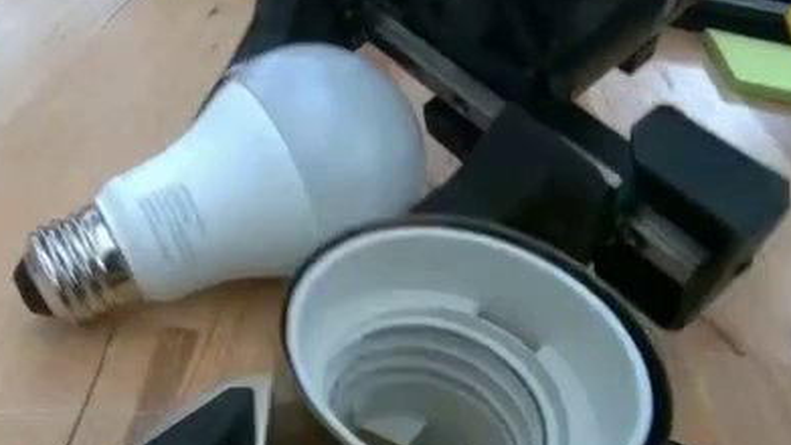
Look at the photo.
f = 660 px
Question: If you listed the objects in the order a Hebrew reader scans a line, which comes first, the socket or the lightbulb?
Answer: the socket

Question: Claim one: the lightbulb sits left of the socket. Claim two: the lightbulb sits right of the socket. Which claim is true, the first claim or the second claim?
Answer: the first claim

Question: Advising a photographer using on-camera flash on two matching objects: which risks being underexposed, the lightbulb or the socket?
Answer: the lightbulb

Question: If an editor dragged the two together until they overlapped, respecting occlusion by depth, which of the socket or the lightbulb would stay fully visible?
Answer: the socket

